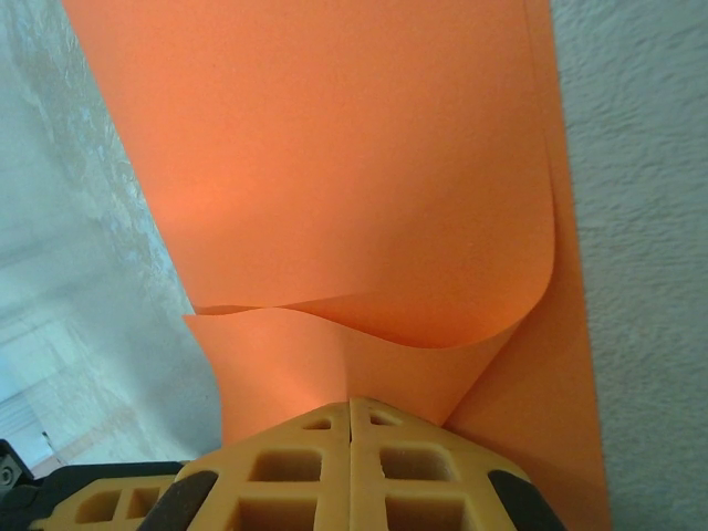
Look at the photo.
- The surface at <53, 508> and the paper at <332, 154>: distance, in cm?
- 12.9 centimetres or so.
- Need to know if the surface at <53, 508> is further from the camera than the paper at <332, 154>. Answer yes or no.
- yes
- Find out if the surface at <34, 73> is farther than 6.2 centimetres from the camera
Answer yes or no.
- yes
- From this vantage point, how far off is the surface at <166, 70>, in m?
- I'd say 0.088 metres.
